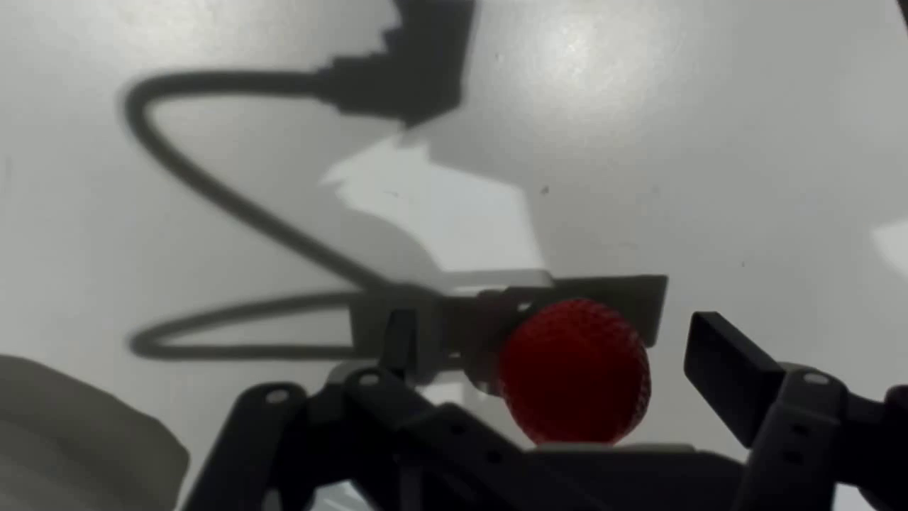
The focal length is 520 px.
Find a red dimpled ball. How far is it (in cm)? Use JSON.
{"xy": [572, 357], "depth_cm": 15.0}
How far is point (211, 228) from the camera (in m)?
0.15
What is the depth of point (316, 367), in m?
0.17
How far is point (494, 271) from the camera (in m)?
0.17
